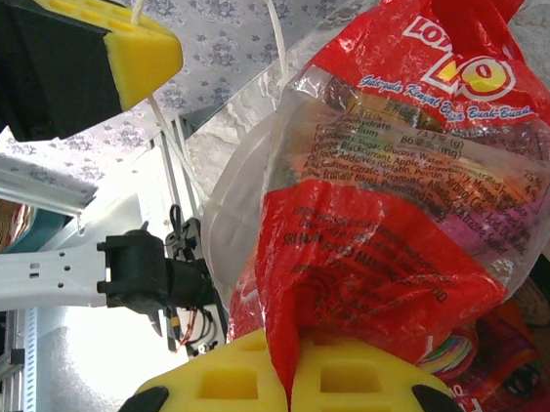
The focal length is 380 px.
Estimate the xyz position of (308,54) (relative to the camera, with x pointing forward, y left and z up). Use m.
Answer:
(0.550, -0.048, 0.222)

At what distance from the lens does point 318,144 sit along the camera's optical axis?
9.2 cm

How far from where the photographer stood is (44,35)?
15.4 centimetres

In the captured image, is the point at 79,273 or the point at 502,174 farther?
the point at 79,273

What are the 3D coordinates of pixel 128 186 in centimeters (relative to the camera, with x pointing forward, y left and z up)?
(72.4, 27.6, 3.6)

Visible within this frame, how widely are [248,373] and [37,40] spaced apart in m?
0.158

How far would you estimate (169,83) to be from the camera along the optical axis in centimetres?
63.1

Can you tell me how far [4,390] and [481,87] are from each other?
0.977m

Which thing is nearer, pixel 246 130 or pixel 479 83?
pixel 479 83

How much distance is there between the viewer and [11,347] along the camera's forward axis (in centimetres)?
80.3

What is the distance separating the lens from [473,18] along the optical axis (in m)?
0.100

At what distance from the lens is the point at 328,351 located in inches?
2.96

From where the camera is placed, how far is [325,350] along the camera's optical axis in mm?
76

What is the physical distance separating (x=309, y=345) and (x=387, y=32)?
82 millimetres

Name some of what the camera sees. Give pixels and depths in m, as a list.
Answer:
- red snack packet [401, 209]: 0.079 m

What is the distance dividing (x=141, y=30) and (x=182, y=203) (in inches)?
18.17

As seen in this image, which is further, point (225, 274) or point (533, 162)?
point (225, 274)

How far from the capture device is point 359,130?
0.302 feet
